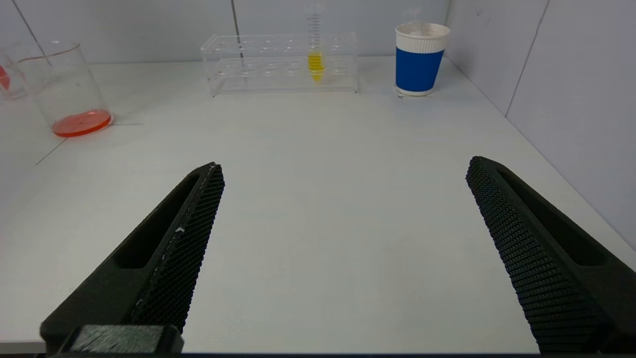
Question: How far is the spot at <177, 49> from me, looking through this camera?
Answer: 64.7cm

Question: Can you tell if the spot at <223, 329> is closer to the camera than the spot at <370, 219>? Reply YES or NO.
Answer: YES

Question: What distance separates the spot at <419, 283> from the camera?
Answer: 24.3cm

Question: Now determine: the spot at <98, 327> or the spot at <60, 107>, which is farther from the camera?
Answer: The spot at <60, 107>

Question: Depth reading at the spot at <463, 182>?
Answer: 33.6cm

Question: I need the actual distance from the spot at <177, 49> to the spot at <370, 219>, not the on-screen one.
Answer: 57.0cm

